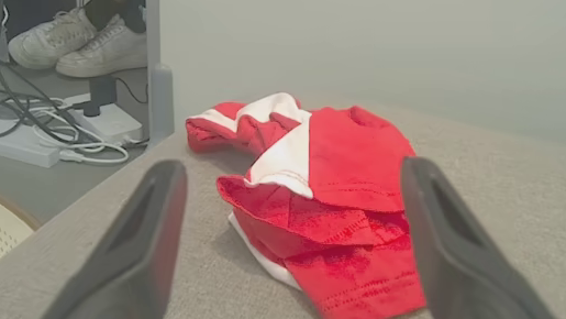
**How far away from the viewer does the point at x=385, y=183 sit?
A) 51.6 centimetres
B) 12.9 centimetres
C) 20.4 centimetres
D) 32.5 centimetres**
D) 32.5 centimetres

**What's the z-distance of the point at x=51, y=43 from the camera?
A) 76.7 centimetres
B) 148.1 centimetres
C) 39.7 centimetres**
B) 148.1 centimetres

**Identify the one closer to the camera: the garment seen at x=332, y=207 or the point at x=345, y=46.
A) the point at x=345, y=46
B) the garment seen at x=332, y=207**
B) the garment seen at x=332, y=207

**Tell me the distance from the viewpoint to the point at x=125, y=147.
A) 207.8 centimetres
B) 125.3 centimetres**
B) 125.3 centimetres

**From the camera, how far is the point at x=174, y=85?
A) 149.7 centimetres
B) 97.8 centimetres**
B) 97.8 centimetres

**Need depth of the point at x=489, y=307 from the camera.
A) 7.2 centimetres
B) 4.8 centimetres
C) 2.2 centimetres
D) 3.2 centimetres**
A) 7.2 centimetres

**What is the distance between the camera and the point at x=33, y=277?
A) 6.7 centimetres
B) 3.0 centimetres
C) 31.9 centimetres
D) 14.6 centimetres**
C) 31.9 centimetres

